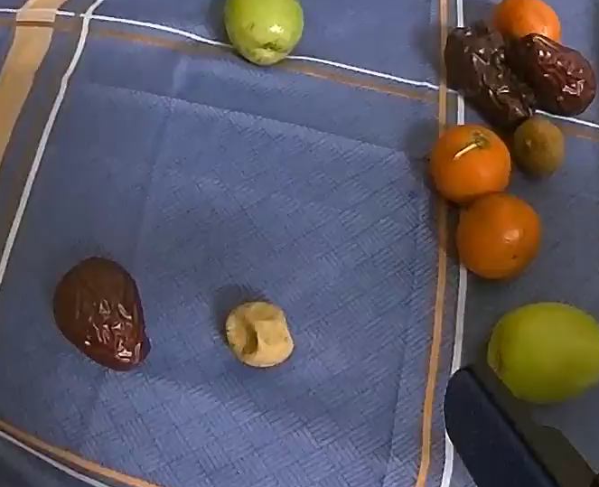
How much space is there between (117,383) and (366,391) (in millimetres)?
95

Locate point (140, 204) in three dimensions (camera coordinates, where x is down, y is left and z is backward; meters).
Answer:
(-0.016, 0.068, -0.229)

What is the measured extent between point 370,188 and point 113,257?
0.369 ft

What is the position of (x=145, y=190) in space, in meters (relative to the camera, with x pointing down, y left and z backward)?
(-0.023, 0.066, -0.231)

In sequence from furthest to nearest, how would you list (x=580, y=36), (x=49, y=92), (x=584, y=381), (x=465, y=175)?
1. (x=580, y=36)
2. (x=49, y=92)
3. (x=465, y=175)
4. (x=584, y=381)

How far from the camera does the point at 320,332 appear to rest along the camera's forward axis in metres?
0.214

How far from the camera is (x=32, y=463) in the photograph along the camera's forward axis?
0.188 meters

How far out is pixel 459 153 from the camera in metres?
0.215

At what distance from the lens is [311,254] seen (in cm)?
22.5

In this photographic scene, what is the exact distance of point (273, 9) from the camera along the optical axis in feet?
0.774

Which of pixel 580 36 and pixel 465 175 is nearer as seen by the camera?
pixel 465 175

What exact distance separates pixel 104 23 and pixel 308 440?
226 millimetres

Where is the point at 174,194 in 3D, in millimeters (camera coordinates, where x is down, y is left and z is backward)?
(-21, 53, -231)

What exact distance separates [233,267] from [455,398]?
0.131 m

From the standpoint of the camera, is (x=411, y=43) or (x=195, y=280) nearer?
(x=195, y=280)

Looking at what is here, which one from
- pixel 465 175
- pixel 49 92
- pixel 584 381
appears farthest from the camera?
pixel 49 92

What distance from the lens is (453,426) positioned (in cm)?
10.8

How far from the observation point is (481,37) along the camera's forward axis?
236 mm

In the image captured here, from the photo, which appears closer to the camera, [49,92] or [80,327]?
[80,327]

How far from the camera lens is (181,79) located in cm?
25.2

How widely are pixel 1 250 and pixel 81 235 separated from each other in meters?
0.039

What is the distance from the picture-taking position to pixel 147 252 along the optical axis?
222 mm

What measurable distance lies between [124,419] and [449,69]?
212mm
